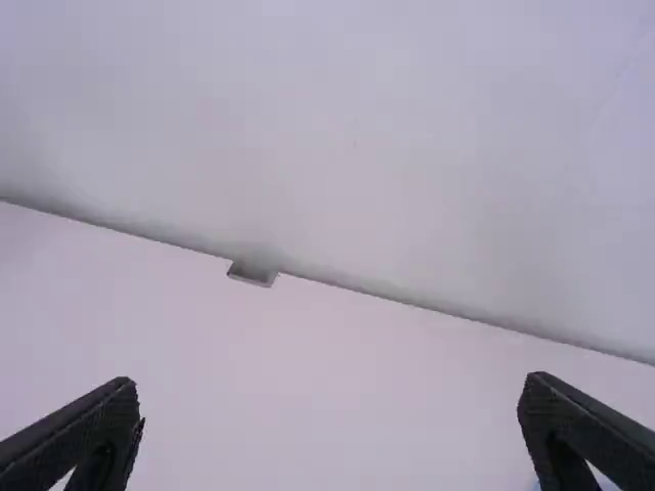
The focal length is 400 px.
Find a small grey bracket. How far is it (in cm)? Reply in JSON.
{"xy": [242, 271], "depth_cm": 55.6}
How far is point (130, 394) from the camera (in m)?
0.092
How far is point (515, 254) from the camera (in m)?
0.451
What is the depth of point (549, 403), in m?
0.083
